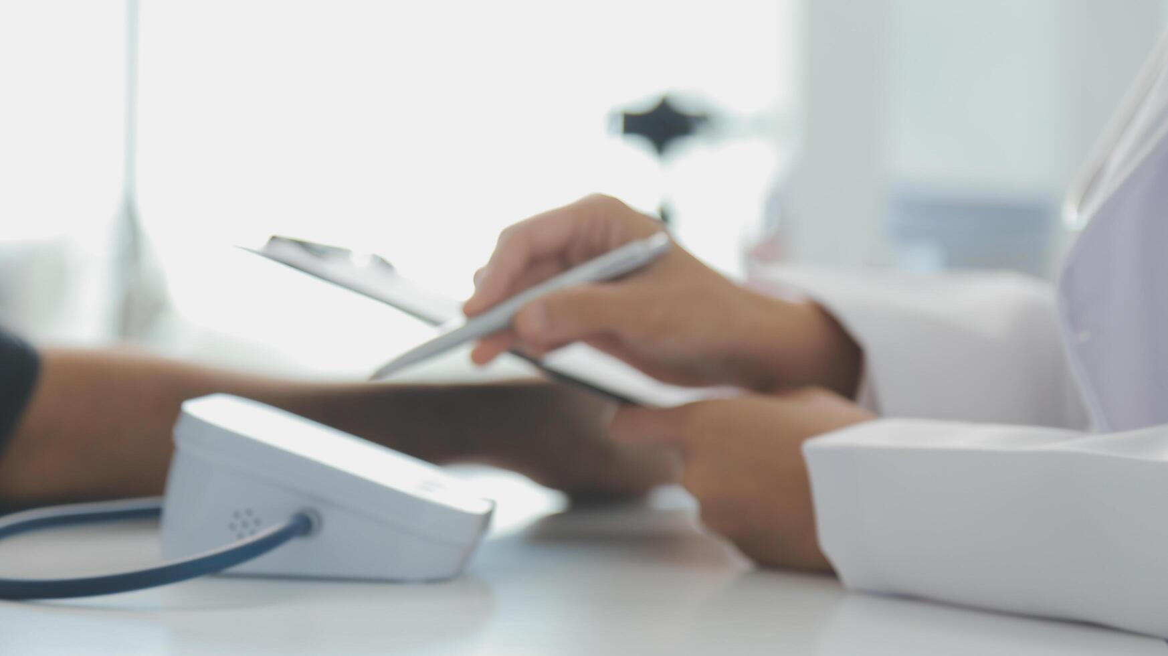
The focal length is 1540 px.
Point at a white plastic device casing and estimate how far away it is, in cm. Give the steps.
Pixel: (322, 480)
Opposite edges: (172, 462), (480, 537)
Size in pixels = sqrt((480 - 172)**2 + (537 - 462)**2) = 317 px
True size ~ 11.9 cm
Distance from the camera = focal length * true size / size in pixels = 1540 * 11.9 / 317 = 57.8 cm
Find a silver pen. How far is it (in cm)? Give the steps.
Pixel: (522, 298)
Opposite edges: (372, 375), (667, 237)
Size in pixels = sqrt((667 - 372)**2 + (375 - 237)**2) = 326 px
True size ~ 13.9 cm
Distance from the camera = focal length * true size / size in pixels = 1540 * 13.9 / 326 = 65.7 cm
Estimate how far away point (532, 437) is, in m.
0.792
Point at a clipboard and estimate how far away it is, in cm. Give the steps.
Pixel: (447, 310)
Opposite edges: (248, 250), (717, 394)
Size in pixels = sqrt((717 - 248)**2 + (394 - 250)**2) = 491 px
True size ~ 21.5 cm
Distance from the camera = focal length * true size / size in pixels = 1540 * 21.5 / 491 = 67.4 cm
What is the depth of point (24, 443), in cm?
68.6
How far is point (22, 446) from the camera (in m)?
0.686
